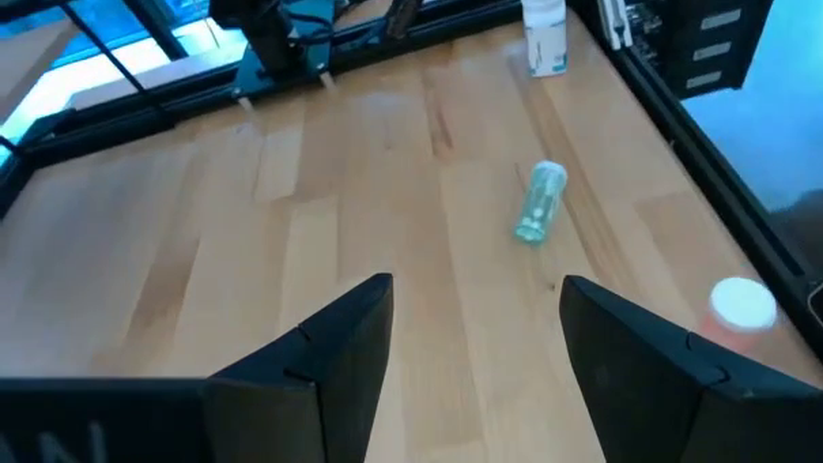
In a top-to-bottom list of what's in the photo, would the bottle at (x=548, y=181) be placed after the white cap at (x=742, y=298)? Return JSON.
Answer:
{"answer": "no"}
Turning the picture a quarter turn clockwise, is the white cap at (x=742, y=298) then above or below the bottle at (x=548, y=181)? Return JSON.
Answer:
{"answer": "below"}
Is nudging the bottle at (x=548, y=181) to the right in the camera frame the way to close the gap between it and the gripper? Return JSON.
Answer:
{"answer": "no"}
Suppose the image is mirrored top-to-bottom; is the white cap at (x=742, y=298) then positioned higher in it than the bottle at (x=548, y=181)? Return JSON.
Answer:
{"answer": "yes"}
